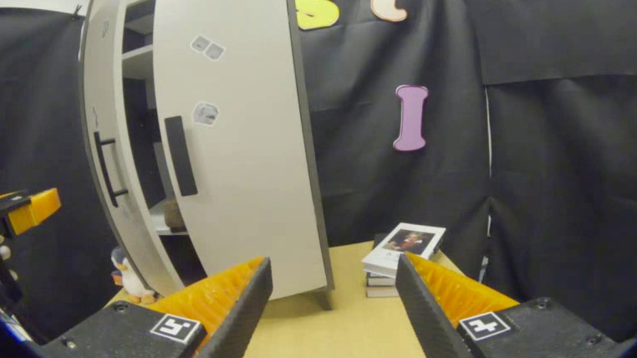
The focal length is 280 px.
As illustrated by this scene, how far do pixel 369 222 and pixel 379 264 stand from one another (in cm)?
41.9

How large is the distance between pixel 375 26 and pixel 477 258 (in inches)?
56.34

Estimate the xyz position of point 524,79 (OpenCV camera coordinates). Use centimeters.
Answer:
(81.0, -42.2, 73.2)

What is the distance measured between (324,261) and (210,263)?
252mm

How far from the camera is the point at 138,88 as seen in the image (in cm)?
63.3

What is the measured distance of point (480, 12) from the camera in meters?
0.81

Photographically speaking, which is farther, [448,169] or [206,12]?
[448,169]

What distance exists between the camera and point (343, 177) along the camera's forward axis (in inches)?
42.78

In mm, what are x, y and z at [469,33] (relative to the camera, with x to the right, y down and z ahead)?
(722, -772, 926)

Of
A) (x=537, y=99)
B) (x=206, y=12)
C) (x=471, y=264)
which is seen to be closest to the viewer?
(x=206, y=12)

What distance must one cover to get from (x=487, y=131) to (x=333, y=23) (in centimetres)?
90.5

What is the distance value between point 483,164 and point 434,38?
717mm

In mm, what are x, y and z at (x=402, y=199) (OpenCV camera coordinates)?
(368, 107, 1121)

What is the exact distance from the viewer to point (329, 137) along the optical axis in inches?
41.15

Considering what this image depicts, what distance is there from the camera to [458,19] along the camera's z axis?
915 mm

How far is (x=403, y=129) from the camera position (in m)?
1.05

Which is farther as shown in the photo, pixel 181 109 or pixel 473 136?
pixel 473 136

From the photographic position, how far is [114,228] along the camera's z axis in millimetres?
477

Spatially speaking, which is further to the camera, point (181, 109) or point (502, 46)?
point (502, 46)

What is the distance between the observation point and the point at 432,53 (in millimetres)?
984

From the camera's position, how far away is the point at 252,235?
0.51 m

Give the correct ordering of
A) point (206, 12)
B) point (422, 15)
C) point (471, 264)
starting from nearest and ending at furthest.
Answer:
point (206, 12), point (422, 15), point (471, 264)

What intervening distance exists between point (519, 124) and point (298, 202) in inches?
38.61
